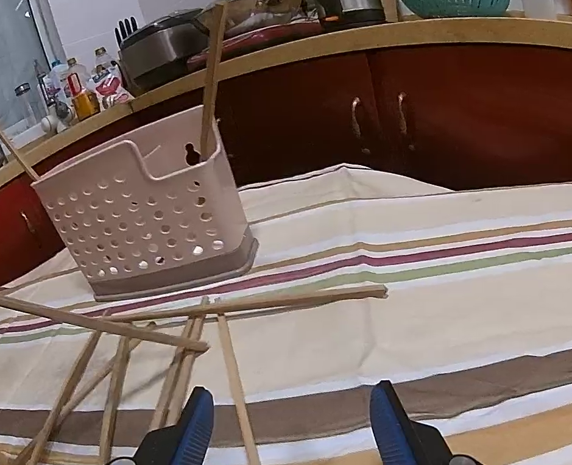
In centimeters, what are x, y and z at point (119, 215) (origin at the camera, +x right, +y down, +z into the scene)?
(-14.3, -1.9, 30.2)

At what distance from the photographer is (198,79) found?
0.789 meters

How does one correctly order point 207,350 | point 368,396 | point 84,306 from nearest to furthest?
point 368,396 < point 207,350 < point 84,306

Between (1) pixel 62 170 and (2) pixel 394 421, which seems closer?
(2) pixel 394 421

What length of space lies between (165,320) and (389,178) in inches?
13.32

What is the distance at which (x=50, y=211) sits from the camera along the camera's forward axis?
312 millimetres

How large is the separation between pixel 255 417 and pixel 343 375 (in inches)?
2.20

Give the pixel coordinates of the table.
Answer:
(532, 318)

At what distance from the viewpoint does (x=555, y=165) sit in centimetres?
46.3

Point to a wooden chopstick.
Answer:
(39, 309)

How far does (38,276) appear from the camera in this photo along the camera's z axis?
53.9 cm

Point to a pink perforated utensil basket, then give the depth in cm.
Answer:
(148,214), 30.1 cm

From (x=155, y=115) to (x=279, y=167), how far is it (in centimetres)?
42.3

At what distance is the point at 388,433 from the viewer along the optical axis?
0.300 feet

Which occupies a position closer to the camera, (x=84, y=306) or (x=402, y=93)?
(x=84, y=306)

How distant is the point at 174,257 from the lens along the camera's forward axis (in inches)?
12.67

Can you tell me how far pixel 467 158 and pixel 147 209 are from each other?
49.2cm

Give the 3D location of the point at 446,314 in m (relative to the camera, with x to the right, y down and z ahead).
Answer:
(0.104, 0.050, 0.220)

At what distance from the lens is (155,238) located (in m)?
0.312

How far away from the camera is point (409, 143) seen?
60.1 cm
